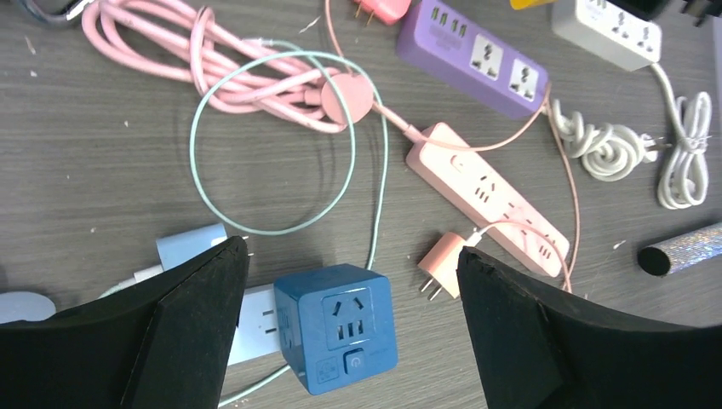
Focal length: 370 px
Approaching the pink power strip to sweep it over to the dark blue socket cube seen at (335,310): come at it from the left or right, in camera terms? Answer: Right
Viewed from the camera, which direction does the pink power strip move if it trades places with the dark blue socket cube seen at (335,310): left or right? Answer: Left
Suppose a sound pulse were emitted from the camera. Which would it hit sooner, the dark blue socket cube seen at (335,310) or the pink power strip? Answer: The dark blue socket cube
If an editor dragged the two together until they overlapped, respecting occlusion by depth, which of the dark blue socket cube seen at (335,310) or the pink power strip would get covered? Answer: The pink power strip
